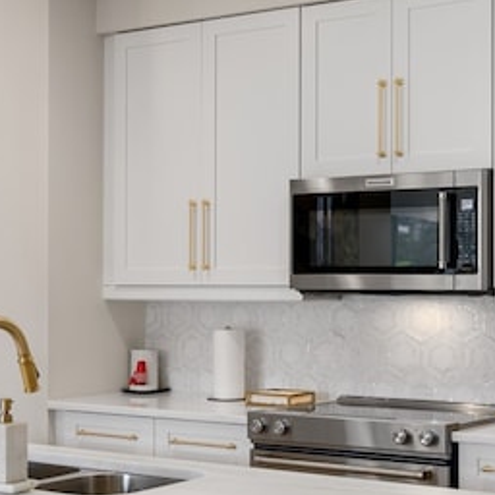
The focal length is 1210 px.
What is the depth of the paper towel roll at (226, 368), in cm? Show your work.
Opposite edges: (228, 326), (228, 402)
Physical span ≈ 29.2 cm
Span in pixels = 402 − 326 = 76 px
Depth = focal length × physical span / span in pixels = 1210 × 29.2 / 76 = 464.9 cm
